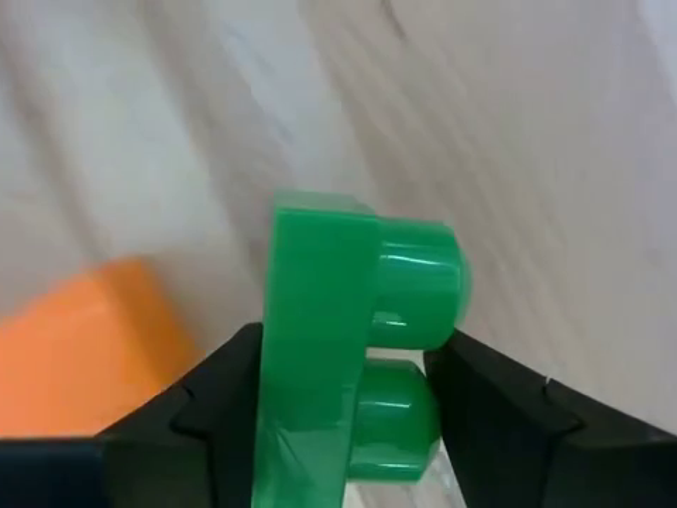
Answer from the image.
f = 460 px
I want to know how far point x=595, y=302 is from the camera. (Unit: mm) 153 millimetres
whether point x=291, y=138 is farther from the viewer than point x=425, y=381 yes
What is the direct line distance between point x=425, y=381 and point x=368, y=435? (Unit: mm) 17 millimetres
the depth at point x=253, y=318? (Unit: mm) 146 millimetres
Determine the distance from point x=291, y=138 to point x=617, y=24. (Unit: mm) 105 millimetres
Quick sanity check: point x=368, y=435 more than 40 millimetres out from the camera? yes
